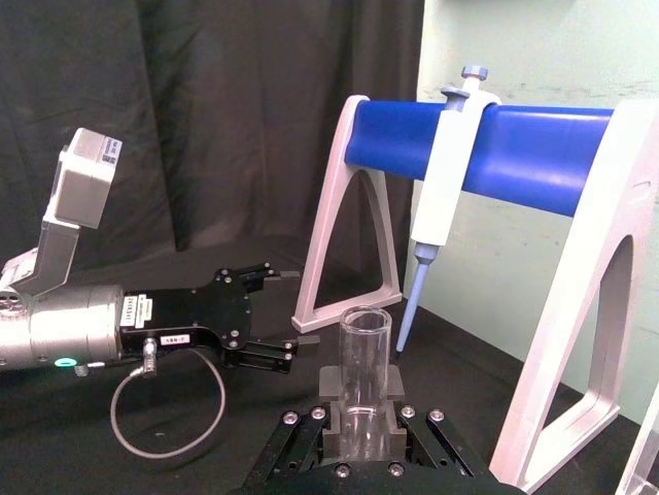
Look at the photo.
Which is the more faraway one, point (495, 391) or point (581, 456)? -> point (495, 391)
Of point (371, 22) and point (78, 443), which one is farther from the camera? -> point (371, 22)
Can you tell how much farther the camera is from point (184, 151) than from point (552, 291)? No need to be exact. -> 44 cm
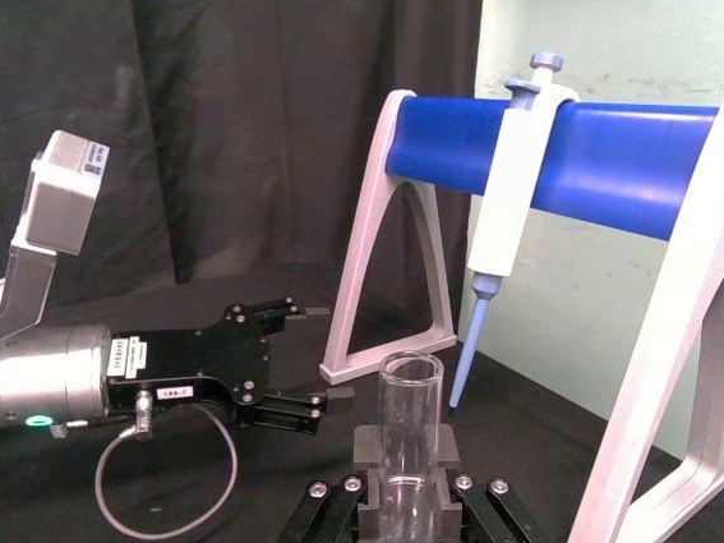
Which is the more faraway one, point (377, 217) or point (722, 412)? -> point (377, 217)
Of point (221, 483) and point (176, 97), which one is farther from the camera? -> point (176, 97)
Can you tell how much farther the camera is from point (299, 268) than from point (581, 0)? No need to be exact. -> 14 cm
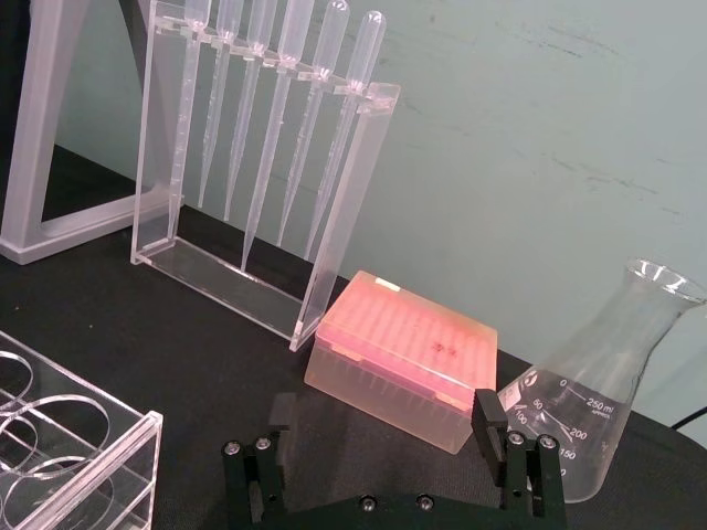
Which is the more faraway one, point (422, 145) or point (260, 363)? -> point (422, 145)
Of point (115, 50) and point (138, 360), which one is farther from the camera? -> point (115, 50)
